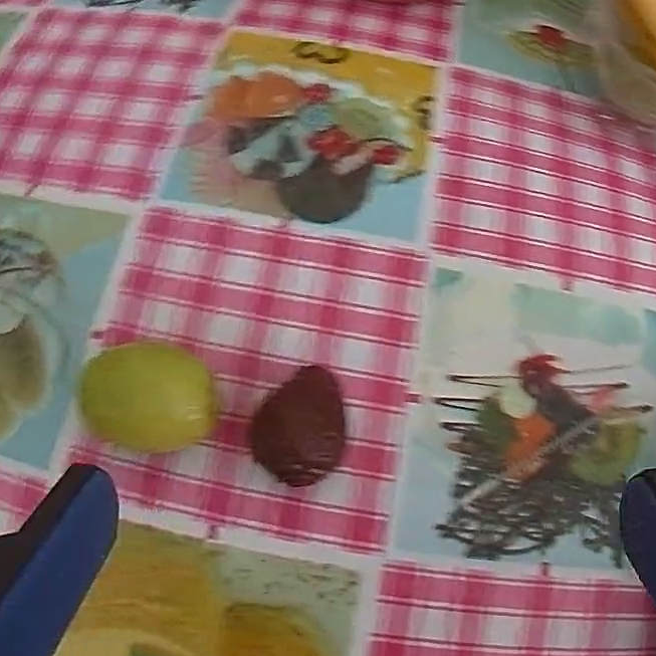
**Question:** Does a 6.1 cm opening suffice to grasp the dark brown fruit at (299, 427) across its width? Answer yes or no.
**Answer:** Yes.

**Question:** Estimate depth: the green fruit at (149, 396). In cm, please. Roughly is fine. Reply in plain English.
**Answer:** Measured from the camera, the green fruit at (149, 396) is 19 cm away.

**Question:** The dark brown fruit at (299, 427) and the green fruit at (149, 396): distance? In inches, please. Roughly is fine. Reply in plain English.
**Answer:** The estimated distance from the green fruit at (149, 396) to the dark brown fruit at (299, 427) is 2 in.

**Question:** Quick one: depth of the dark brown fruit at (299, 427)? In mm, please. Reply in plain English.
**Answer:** Measured from the camera, the dark brown fruit at (299, 427) is 200 mm away.

